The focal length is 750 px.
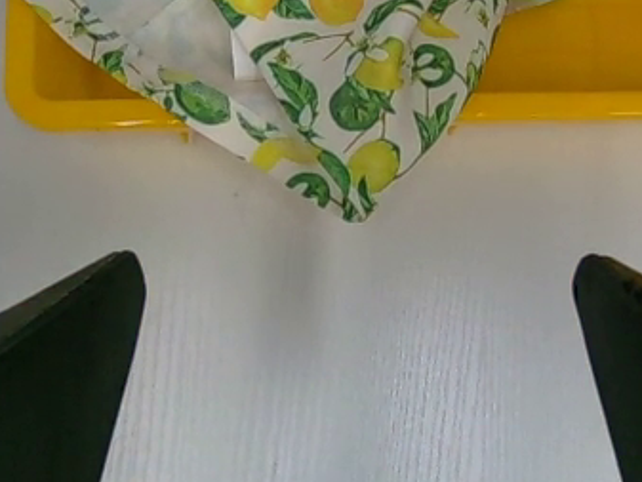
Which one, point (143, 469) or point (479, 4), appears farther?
point (143, 469)

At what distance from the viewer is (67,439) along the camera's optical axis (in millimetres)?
118

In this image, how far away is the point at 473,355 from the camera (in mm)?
353

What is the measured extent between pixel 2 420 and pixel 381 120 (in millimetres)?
193

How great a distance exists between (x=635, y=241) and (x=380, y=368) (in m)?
0.142

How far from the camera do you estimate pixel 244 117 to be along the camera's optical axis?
289 millimetres

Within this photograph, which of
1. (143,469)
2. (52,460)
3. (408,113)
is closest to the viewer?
(52,460)

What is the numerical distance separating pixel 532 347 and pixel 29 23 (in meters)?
0.263

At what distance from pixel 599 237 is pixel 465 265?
0.227ft

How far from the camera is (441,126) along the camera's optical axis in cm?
28.3

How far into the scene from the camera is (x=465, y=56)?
290 mm

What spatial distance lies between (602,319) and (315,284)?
0.223 meters

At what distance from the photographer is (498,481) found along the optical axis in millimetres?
350

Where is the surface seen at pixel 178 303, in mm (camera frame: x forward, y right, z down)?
(349, -65, 28)

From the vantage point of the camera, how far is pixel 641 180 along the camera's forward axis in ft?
1.188

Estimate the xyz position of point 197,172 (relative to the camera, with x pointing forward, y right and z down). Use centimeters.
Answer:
(35.3, -5.8, -3.3)

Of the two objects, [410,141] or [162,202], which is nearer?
[410,141]

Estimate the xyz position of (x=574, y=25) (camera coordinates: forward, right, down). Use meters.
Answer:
(0.363, 0.130, -0.110)

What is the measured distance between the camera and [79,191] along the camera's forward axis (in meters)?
0.350

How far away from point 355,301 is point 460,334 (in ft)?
0.171

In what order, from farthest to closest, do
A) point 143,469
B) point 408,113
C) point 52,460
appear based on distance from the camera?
point 143,469 → point 408,113 → point 52,460

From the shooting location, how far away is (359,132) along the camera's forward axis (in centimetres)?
26.9
